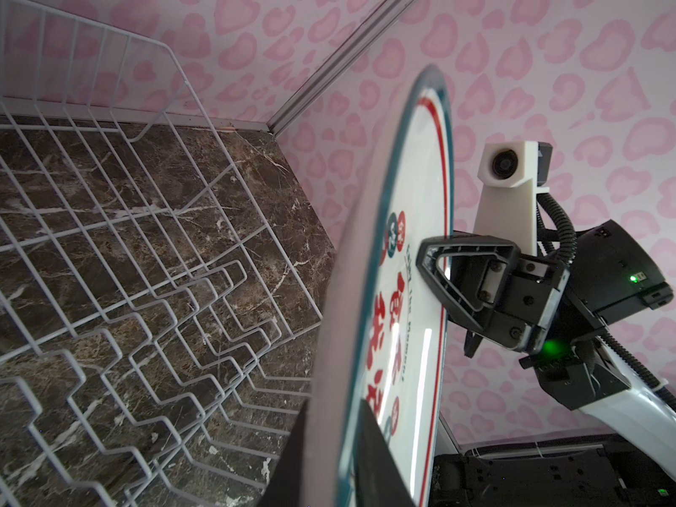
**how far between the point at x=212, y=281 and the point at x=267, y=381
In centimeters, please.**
16.0 cm

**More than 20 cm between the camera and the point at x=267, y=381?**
yes

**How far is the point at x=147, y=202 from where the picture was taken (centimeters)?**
37.8 cm

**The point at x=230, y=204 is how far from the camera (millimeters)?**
502 mm

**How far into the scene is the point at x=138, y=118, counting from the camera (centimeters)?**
42.9 cm

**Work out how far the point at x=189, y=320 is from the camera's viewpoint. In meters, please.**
0.362 m

